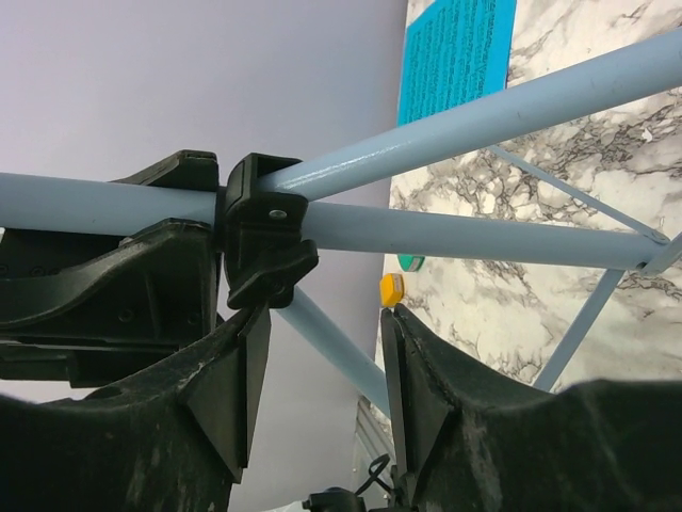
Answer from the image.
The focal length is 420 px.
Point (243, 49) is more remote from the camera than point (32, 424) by 25 inches.
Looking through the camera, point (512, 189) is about 15 inches away.
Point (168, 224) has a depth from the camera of 5 inches.
